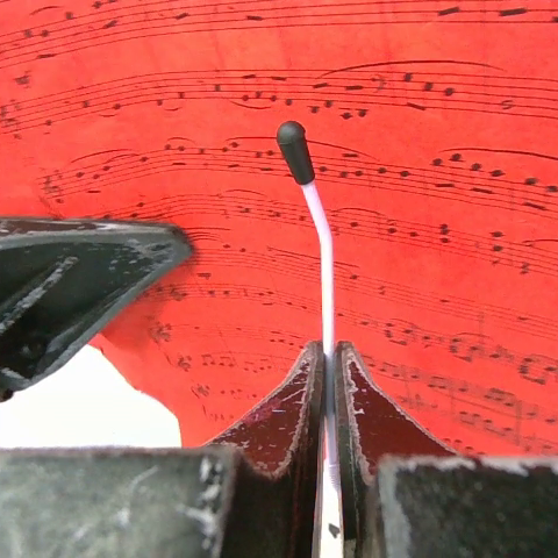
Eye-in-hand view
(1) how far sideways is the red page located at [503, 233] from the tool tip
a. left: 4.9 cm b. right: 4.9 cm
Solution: b
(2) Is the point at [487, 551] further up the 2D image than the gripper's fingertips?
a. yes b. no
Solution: b
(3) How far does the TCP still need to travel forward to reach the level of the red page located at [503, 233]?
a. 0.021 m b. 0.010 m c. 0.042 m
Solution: a
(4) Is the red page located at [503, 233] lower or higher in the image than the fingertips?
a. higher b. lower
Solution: a
